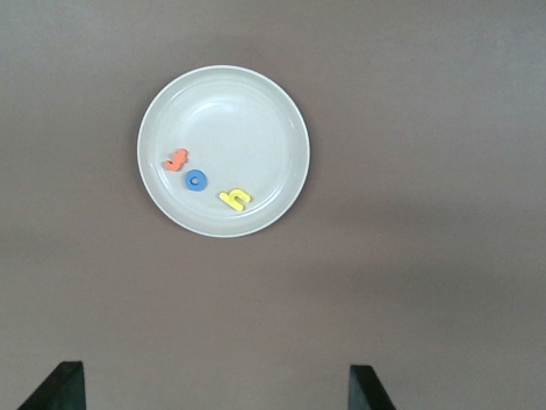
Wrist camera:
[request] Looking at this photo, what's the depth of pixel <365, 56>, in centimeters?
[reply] About 52.1 cm from the camera.
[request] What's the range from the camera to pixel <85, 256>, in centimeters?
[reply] Close to 56.4 cm.
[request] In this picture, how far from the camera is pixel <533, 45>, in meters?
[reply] It's 0.528 m away.
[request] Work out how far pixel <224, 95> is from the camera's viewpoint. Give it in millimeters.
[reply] 518 mm from the camera.
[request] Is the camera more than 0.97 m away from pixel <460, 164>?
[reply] no
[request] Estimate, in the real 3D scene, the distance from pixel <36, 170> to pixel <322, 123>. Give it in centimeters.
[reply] Looks like 35.1 cm.
